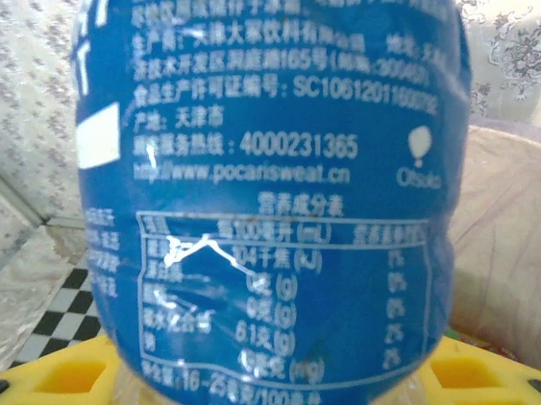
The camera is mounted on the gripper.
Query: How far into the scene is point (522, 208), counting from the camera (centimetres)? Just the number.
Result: 26.5
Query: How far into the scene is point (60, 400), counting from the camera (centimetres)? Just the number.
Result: 5.8
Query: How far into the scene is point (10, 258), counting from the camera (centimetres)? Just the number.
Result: 77.9
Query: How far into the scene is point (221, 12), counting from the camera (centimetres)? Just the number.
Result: 5.1
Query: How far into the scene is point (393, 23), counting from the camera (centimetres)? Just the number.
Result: 5.5
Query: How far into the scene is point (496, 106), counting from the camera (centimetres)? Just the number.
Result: 37.0
